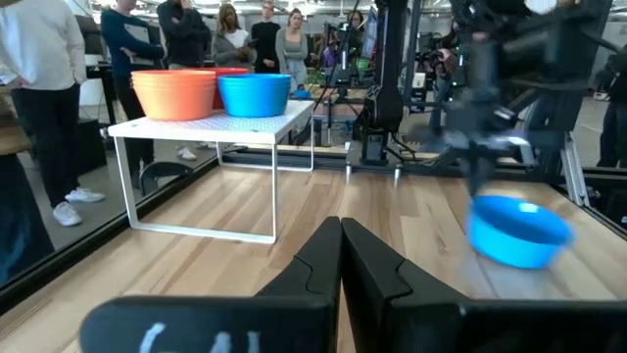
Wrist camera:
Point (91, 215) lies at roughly 2221 mm from the camera.
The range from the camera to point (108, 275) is 381 mm.
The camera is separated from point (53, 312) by 322 mm.
